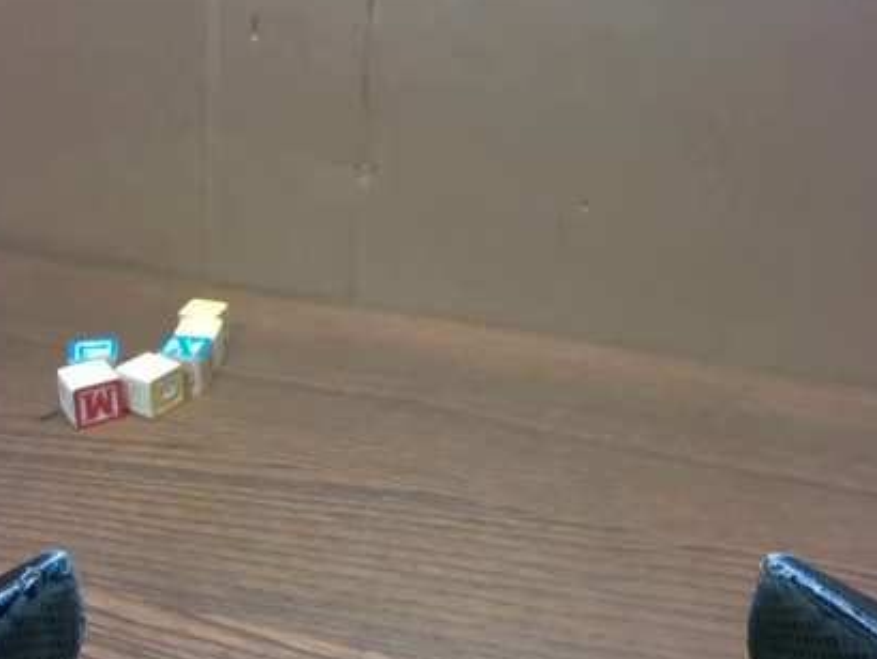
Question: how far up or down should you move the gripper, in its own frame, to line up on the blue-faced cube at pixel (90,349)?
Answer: down by 130 millimetres

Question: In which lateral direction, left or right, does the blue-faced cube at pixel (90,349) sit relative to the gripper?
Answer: left

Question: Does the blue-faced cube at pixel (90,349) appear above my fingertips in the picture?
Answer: yes

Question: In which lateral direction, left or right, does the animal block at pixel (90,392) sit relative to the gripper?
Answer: left

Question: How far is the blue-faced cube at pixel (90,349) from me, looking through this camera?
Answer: 466 millimetres

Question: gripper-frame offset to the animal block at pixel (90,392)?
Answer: left by 202 millimetres / down by 140 millimetres / forward by 305 millimetres

